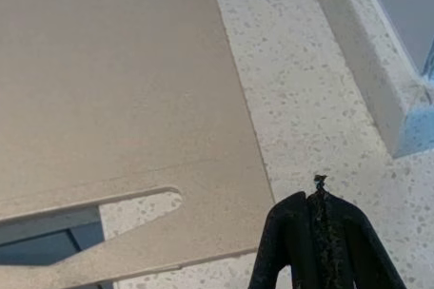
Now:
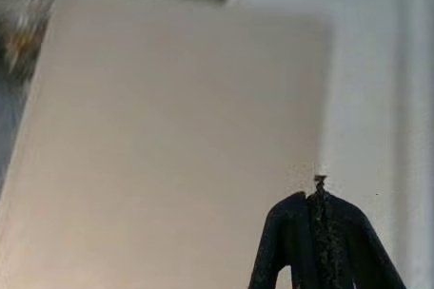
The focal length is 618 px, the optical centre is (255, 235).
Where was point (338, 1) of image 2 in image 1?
out of view
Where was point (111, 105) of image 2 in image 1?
out of view
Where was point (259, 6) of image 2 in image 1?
out of view
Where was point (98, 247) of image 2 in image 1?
out of view
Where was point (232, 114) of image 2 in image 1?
out of view
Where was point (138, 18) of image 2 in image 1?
out of view
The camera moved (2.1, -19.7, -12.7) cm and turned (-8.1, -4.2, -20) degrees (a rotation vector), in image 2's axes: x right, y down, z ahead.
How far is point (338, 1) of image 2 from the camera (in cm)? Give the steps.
In image 1: out of view, so can't triangulate
Depth by eye ≈ 58.7 cm
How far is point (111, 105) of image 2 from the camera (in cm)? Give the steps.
In image 1: out of view, so can't triangulate
Depth by eye ≈ 54.4 cm
